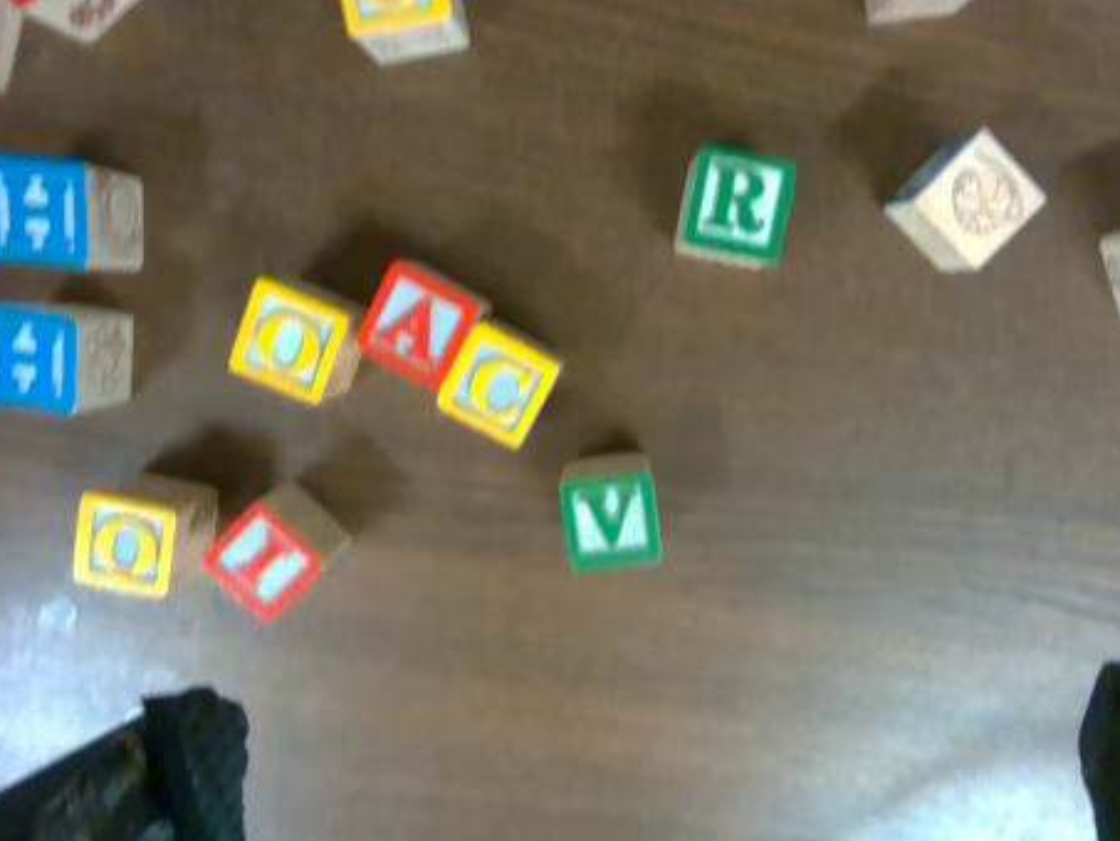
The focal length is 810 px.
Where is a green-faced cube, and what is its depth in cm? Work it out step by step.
Pixel: (740, 194)
Edges: (726, 260), (747, 153)
Size in the image = √((747 − 726)² + (260 − 153)²) = 109 px
Actual size ≈ 3.2 cm
Depth = focal length × actual size / size in the image = 810 × 3.2 / 109 = 23.8 cm
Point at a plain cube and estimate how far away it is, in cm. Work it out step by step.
Pixel: (63, 206)
Edges: (63, 159), (63, 270)
Size in the image = 270 − 159 = 111 px
Actual size ≈ 3.3 cm
Depth = focal length × actual size / size in the image = 810 × 3.3 / 111 = 24.1 cm
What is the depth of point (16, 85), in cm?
25.9
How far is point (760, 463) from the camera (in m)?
0.291
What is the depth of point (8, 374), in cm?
24.6
